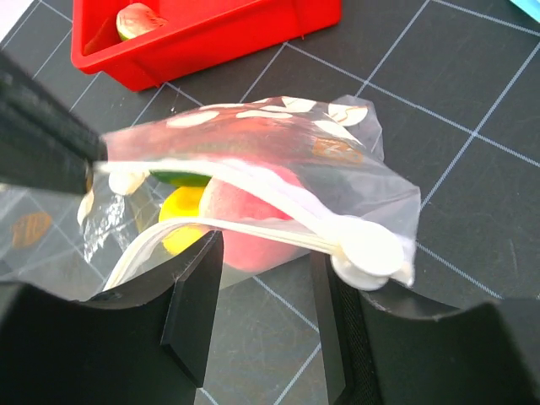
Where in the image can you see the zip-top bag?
[278,126]

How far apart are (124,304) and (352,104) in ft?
0.985

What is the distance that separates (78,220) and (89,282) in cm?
7.5

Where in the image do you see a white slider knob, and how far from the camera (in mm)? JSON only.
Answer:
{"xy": [369, 251], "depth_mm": 82}

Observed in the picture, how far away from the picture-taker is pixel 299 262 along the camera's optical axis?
0.298 meters

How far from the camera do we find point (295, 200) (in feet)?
0.300

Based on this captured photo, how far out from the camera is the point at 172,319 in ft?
0.248

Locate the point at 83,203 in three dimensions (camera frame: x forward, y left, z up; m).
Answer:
(0.384, 0.219, -0.002)

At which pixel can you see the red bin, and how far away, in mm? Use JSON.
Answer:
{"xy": [211, 34], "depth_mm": 322}

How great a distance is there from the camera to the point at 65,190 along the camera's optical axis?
0.289ft

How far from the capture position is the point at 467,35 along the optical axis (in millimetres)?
306

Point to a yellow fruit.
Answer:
[181,211]

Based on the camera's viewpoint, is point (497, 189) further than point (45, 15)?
No

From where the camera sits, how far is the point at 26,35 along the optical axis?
0.499 meters

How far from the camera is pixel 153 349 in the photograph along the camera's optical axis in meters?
0.066

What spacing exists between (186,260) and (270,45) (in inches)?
12.59

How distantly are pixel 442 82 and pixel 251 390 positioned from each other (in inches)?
12.76

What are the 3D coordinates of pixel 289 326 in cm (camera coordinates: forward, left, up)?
(28.7, -1.6, -10.8)

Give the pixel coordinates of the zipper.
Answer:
(253, 181)

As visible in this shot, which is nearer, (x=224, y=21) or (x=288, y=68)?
(x=224, y=21)

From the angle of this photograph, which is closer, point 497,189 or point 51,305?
point 51,305

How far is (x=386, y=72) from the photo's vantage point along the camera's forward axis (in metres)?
0.320
